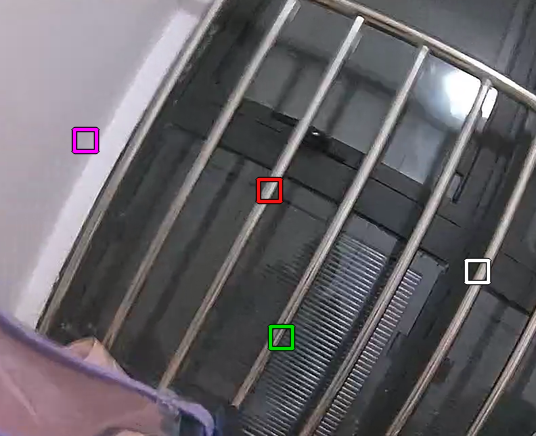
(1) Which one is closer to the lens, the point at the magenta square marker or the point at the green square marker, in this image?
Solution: point at the green square marker
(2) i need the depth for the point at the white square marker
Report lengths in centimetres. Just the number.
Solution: 81.6
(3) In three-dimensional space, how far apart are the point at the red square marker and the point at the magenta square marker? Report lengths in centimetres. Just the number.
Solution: 41.2
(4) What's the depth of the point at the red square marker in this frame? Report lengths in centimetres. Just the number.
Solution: 88.1
